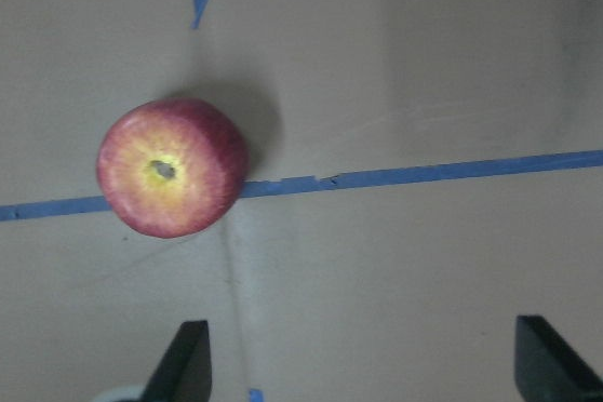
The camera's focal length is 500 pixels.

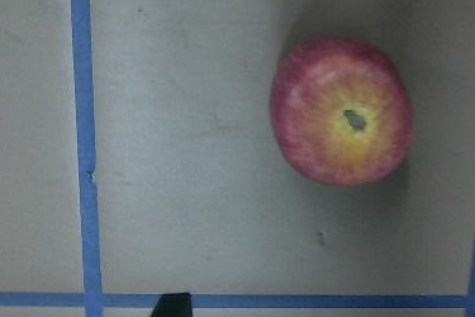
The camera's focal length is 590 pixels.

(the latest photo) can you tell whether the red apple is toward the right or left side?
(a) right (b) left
a
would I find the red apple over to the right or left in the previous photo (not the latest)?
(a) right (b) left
b
